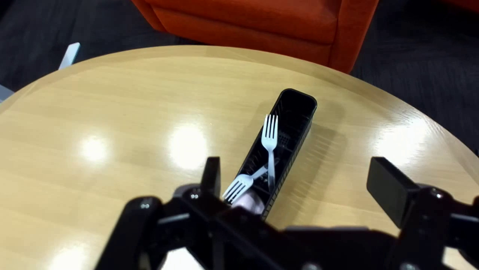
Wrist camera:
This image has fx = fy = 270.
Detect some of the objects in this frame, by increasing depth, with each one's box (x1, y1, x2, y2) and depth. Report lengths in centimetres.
1. white plastic fork: [222, 165, 268, 203]; 40.7 cm
2. white plastic fork: [261, 114, 278, 192]; 42.7 cm
3. black plastic basket: [238, 88, 317, 219]; 50.9 cm
4. orange armchair: [132, 0, 378, 73]; 76.3 cm

